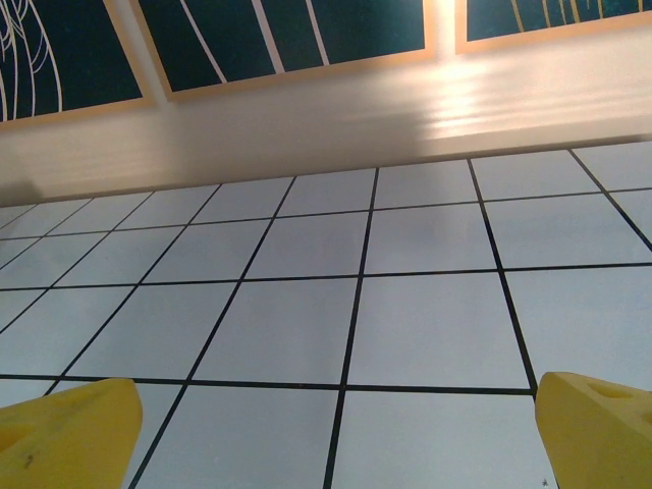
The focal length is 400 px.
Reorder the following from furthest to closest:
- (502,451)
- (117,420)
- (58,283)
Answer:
(58,283) → (502,451) → (117,420)

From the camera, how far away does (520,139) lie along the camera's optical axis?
1.503 feet

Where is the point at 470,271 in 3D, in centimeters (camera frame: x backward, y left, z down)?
(-28.8, -10.4, 1.6)

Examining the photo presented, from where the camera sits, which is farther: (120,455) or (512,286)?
(512,286)

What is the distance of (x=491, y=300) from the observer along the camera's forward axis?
262 millimetres

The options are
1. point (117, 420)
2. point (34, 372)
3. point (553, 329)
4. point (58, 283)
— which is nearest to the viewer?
point (117, 420)

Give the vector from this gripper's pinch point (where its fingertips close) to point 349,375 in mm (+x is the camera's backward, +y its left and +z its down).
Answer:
(-140, -12, 39)

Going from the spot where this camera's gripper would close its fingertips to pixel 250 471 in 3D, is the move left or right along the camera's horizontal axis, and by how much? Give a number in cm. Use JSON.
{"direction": "left", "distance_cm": 3.9}

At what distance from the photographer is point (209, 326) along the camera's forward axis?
291 millimetres

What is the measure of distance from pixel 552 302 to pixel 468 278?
0.054 m

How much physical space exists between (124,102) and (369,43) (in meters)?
0.321

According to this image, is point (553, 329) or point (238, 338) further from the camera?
point (238, 338)

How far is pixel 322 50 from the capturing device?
0.445 m

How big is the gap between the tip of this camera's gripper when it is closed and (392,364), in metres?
0.149

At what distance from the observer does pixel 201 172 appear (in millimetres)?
553

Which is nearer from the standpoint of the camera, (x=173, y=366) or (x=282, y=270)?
(x=173, y=366)

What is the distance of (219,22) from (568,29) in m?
0.366

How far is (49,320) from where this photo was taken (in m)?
0.335

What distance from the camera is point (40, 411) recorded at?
7.4 centimetres

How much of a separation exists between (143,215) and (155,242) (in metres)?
0.085

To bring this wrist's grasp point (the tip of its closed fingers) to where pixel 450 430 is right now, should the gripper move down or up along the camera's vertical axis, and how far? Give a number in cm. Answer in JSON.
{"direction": "down", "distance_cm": 5.4}

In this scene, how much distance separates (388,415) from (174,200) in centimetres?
39.4

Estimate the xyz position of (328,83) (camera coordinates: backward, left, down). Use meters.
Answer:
(-0.462, -0.003, -0.191)

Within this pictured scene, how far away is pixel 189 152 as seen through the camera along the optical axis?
53.9cm

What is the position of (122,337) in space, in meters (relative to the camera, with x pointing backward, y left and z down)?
(-0.298, 0.151, 0.066)

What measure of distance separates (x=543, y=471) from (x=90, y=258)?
42.4cm

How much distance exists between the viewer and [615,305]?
239mm
